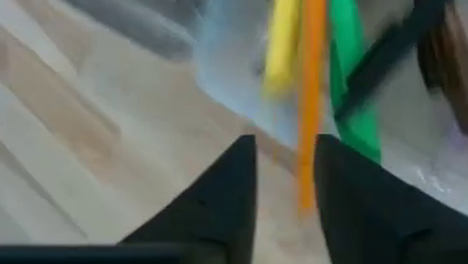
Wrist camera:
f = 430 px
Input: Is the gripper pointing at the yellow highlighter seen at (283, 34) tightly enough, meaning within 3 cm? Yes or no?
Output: yes
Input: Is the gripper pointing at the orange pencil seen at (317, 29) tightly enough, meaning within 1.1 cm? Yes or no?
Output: no
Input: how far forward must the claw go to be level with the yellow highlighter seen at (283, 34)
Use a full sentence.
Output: Counting only the direction the gripper points, the yellow highlighter seen at (283, 34) is ahead of the jaw tips by 3.1 in.
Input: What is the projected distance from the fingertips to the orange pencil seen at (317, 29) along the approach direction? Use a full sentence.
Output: Moving straight along its axis, the tool tip reaches the level of the orange pencil seen at (317, 29) after 2.6 in.
